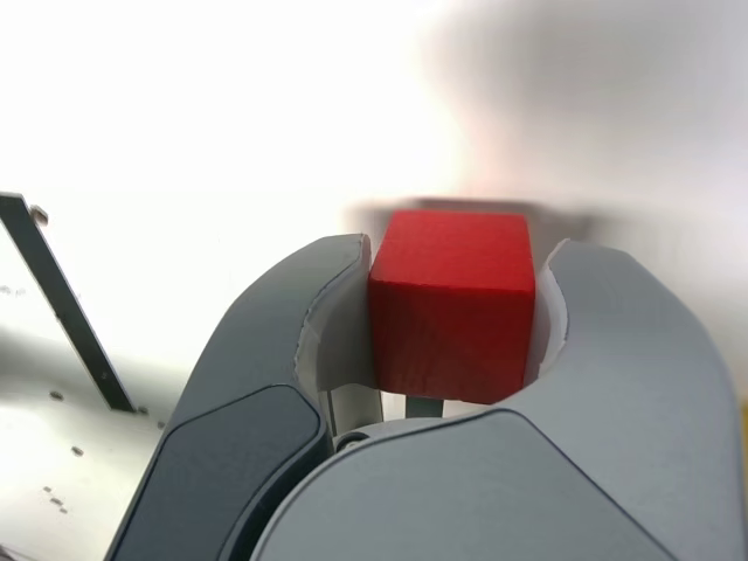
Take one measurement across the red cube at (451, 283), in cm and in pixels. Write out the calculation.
Real size ≈ 5.3 cm
Endpoints: (444, 399), (457, 210)
Size in the image = √((457 − 444)² + (399 − 210)²) = 189 px
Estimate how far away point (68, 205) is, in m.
0.20
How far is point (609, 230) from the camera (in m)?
0.15
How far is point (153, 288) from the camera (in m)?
0.21
